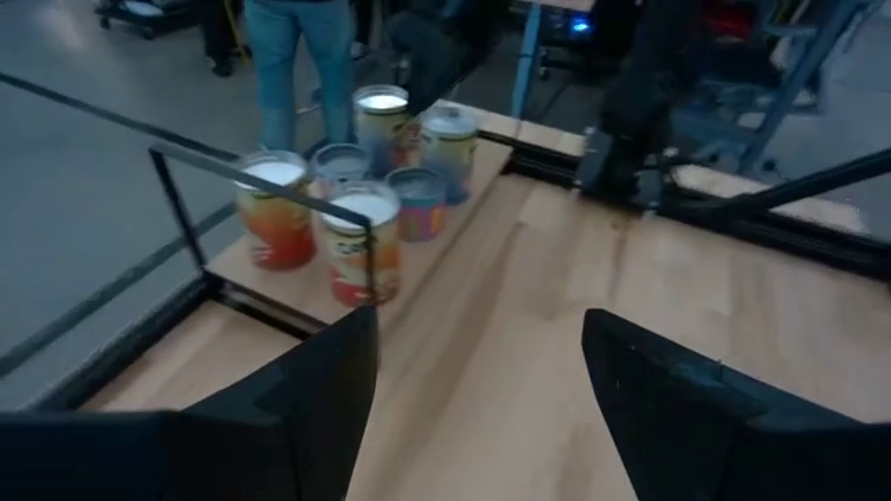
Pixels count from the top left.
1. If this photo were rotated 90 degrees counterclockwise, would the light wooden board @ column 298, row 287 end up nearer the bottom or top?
bottom
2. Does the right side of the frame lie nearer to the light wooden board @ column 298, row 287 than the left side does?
no
